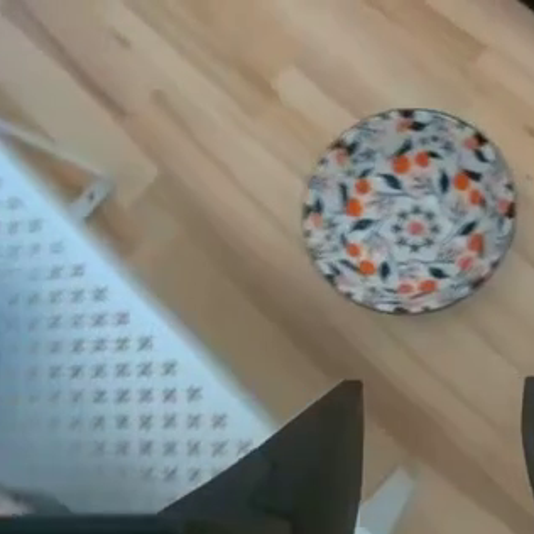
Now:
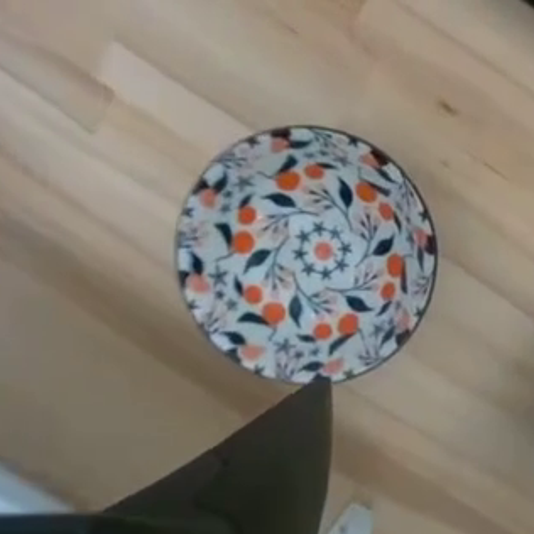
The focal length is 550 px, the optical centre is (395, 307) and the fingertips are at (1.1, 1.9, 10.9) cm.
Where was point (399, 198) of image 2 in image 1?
[489, 179]
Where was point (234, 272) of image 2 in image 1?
[342, 227]
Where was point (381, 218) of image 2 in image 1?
[469, 204]
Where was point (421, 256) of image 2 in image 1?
[501, 222]
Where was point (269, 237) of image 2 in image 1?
[375, 210]
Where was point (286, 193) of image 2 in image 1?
[396, 175]
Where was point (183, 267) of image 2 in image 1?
[309, 203]
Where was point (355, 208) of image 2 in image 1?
[449, 196]
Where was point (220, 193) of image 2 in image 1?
[350, 157]
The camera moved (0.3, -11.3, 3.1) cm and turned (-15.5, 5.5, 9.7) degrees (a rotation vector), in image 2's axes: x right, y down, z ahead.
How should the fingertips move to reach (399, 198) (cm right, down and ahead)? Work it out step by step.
Same point in image 1: (489, 179)
Lens distortion: small
With the camera's turn undone = (489, 179) rotated by (15.5, -5.5, -9.7) degrees = (404, -1)
Disparity in y = -1 − 198 = -199 px
Pixels from centre = -1 − 307 = -308 px
Depth = (focal length × move down − pixels from centre × move ahead) ÷ disparity = (550 × (-11.3) − (-308) × 3.1) ÷ (-199) = (-6215 − (-954.8)) ÷ (-199) = -5260.2 ÷ (-199) = 26.4 cm
Right of the camera = (x − centre x) × depth ÷ focal length = (399 − 395) × 26.4 ÷ 550 = 0.2 cm
Down from the camera = (y − centre y) × depth ÷ focal length = (198 − 307) × 26.4 ÷ 550 = -5.2 cm
From the fingertips = (right, down, depth) − fingertips = (0.2, -5.2, 26.4) − (1.1, 1.9, 10.9) = (-0.9, -7.1, 15.5) cm
Is that point where the fingertips would close? no
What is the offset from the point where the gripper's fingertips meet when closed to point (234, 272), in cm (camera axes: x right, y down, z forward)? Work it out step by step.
Same point in image 1: (342, 227)
Lens distortion: small
With the camera's turn undone = (342, 227) rotated by (15.5, -5.5, -9.7) degrees = (254, 79)
Disparity in y = 79 − 272 = -193 px
Pixels from centre = 79 − 307 = -228 px
Depth = (focal length × move down − pixels from centre × move ahead) ÷ disparity = (550 × (-11.3) − (-228) × 3.1) ÷ (-193) = (-6215 − (-706.8)) ÷ (-193) = -5508.2 ÷ (-193) = 28.5 cm
Right of the camera = (x − centre x) × depth ÷ focal length = (234 − 395) × 28.5 ÷ 550 = -8.3 cm
Down from the camera = (y − centre y) × depth ÷ focal length = (272 − 307) × 28.5 ÷ 550 = -1.8 cm
From the fingertips = (right, down, depth) − fingertips = (-8.3, -1.8, 28.5) − (1.1, 1.9, 10.9) = (-9.4, -3.7, 17.6) cm
Is that point where the fingertips would close? no
